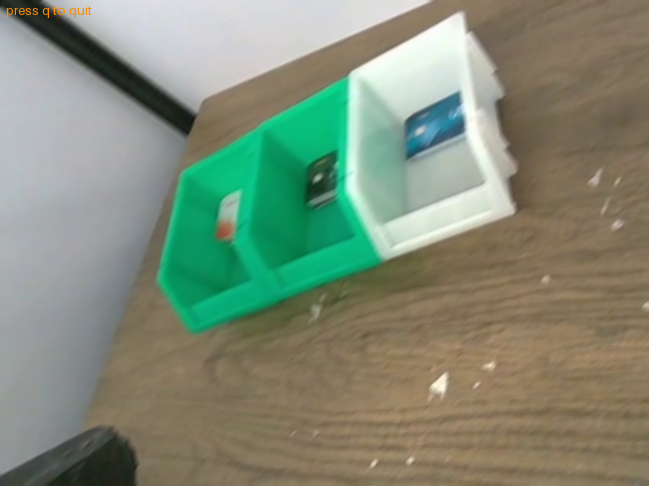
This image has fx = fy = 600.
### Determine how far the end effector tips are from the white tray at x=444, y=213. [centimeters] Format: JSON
{"value_cm": 37.7}

